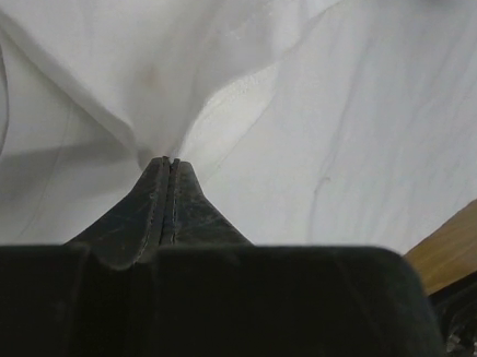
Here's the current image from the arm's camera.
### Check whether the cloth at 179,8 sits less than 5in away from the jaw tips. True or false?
true

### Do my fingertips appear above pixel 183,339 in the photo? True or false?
true

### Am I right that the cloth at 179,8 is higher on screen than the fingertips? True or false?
true

